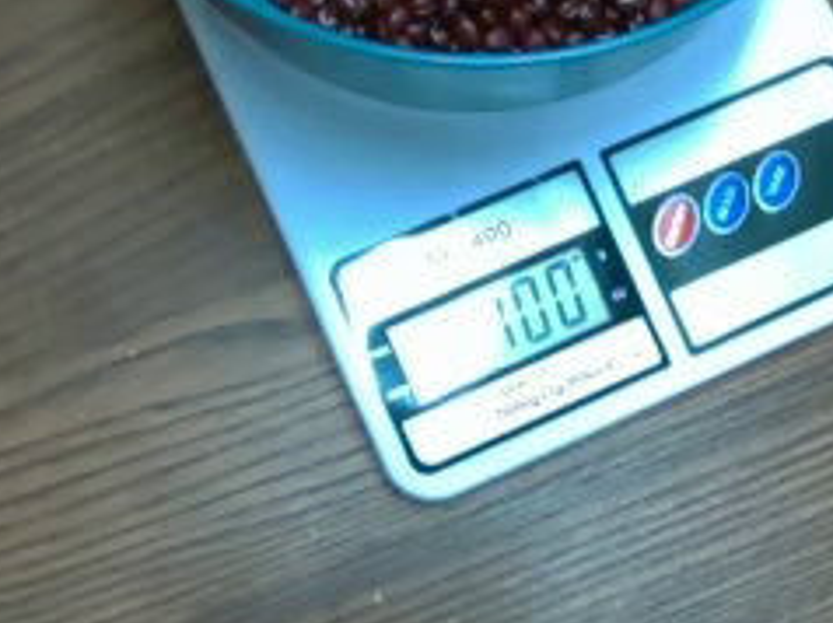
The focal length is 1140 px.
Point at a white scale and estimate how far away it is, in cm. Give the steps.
Position in the image: (561, 257)
Endpoints: (290, 246), (832, 10)
Apparent size = sqrt((832 - 290)^2 + (246 - 10)^2) = 591 px
True size: about 15.2 cm
Distance from the camera = focal length * true size / apparent size = 1140 * 15.2 / 591 = 29.3 cm
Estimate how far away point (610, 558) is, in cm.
28.9
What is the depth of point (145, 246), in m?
0.295
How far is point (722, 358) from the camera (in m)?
0.285
